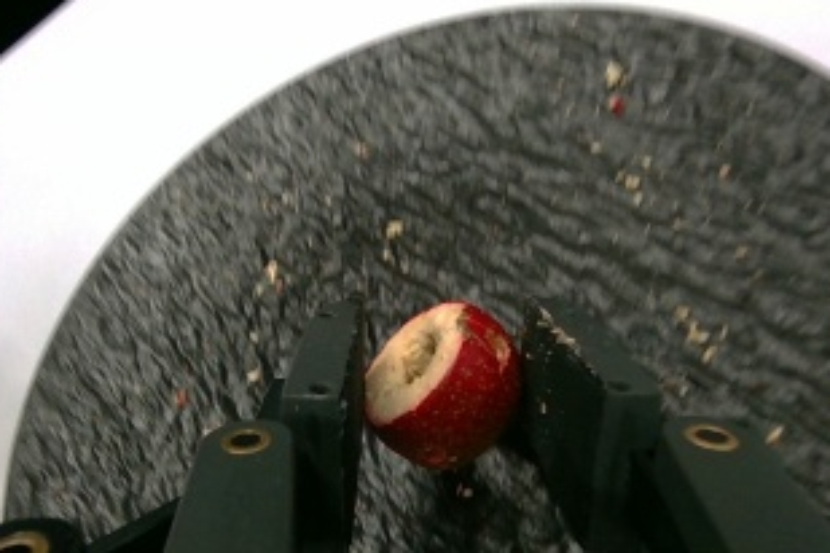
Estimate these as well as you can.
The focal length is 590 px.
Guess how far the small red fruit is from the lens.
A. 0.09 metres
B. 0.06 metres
A. 0.09 metres

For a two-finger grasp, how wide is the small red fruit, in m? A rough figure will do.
0.03 metres.

